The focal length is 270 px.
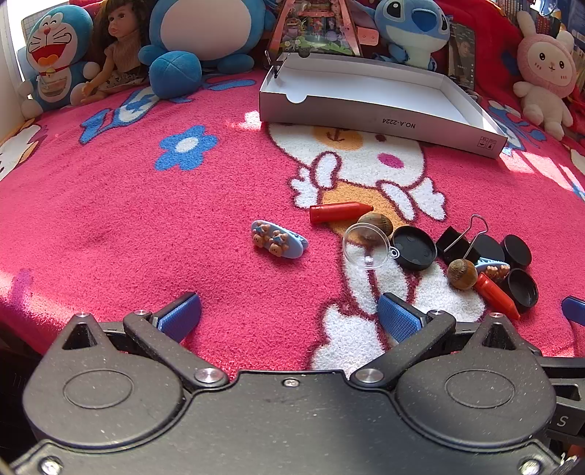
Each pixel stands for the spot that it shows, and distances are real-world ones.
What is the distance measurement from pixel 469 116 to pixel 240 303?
1.335ft

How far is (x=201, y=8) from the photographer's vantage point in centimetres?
30.1

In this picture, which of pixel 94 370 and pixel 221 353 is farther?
pixel 221 353

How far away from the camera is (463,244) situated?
164 mm

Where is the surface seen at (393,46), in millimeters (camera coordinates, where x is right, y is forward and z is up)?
(187, 391, 336)

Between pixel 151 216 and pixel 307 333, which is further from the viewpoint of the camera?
pixel 151 216

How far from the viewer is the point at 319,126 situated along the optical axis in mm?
275

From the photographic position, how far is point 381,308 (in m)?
0.135

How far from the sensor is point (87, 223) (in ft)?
0.604

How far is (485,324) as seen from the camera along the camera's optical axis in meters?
0.075

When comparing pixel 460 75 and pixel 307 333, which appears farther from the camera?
pixel 460 75

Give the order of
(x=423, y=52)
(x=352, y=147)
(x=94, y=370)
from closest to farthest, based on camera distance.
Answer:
(x=94, y=370)
(x=352, y=147)
(x=423, y=52)

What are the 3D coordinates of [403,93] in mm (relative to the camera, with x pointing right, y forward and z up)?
(178, 365, 216)

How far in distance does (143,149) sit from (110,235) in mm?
115

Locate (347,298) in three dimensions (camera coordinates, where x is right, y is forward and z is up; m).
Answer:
(0.032, 0.150, -0.039)

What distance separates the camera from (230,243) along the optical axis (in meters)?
0.175

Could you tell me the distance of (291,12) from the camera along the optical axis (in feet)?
1.173

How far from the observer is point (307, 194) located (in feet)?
0.676

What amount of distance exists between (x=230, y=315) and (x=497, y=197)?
269 millimetres

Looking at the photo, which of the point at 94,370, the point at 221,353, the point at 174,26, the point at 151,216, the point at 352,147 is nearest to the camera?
the point at 94,370

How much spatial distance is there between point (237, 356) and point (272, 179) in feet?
0.457

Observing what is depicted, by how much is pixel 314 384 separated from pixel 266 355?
8.1 centimetres

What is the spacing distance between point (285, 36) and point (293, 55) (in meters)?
0.044
